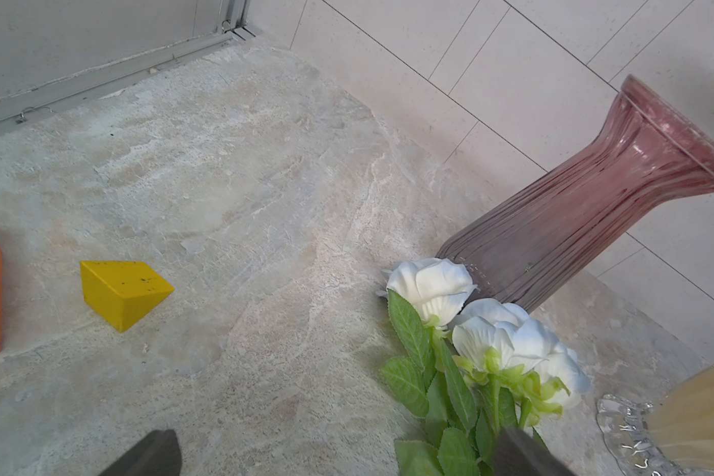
How far is the purple vase in front of your fingers, counting only the gripper's forward direction? [centimetres] No need to be exact. Digits only.

16

What up/down adjustment of the end effector, in its own frame, centers it on the purple vase? [centimetres] No need to be exact. Digits only. Use signs: + is up.

+3

the yellow wedge block less than 23 centimetres from the end effector fingertips

Yep

How should I move, left or right, to get my gripper in line with the bloom located at [435, 283]?

right

